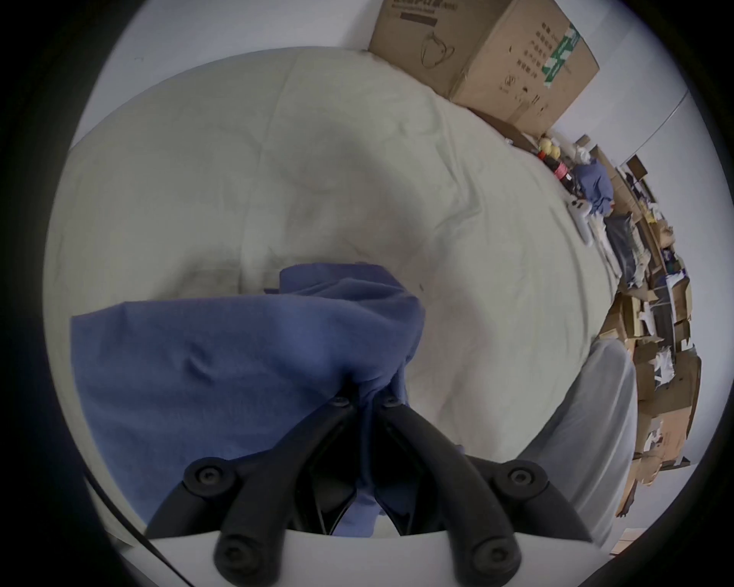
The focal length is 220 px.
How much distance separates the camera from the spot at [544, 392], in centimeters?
Estimated at 16.9 centimeters.
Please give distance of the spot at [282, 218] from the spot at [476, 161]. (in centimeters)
That's roughly 29.4 centimeters.
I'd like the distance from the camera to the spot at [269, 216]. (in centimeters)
Estimated at 15.6 centimeters.
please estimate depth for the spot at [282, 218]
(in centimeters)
The camera is 15.8 centimeters from the spot at [282, 218].
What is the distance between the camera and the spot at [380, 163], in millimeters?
About 206 millimeters from the camera.
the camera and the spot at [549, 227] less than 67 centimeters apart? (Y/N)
Y
